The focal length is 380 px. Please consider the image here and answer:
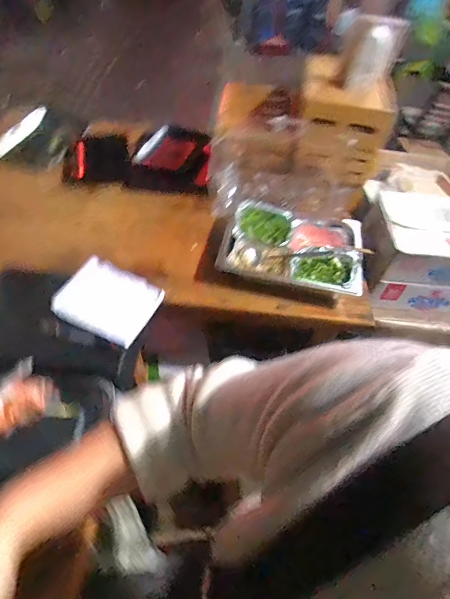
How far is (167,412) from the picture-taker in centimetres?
34.4

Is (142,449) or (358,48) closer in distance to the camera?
(142,449)

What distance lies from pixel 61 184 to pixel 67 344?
586 millimetres

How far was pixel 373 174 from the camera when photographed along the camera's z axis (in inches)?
49.44

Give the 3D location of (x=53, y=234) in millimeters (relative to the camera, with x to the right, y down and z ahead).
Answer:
(-446, -168, 977)

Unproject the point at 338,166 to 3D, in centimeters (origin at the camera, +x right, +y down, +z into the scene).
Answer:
(29.0, -34.1, 97.0)

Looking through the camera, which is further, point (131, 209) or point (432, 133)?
point (432, 133)

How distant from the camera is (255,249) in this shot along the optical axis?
0.905 metres

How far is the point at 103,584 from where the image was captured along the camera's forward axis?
0.870 meters

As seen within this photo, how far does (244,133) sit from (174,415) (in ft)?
2.805

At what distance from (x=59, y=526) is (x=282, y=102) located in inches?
44.39

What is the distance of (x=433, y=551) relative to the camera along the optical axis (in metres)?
0.163

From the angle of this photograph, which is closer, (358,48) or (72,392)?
(72,392)

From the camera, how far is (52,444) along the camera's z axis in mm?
650

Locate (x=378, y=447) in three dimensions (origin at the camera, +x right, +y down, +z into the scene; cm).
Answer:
(7.6, 7.4, 18.7)

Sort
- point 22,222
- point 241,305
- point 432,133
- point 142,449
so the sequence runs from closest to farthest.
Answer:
point 142,449 < point 241,305 < point 22,222 < point 432,133

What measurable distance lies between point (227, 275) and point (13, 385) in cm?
46.8

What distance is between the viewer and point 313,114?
2.997ft

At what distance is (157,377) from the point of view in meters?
1.118

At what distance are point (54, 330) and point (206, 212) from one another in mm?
502

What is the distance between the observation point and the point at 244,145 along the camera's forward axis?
0.997m

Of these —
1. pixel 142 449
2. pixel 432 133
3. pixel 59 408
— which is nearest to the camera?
pixel 142 449

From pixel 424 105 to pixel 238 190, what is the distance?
1.709m
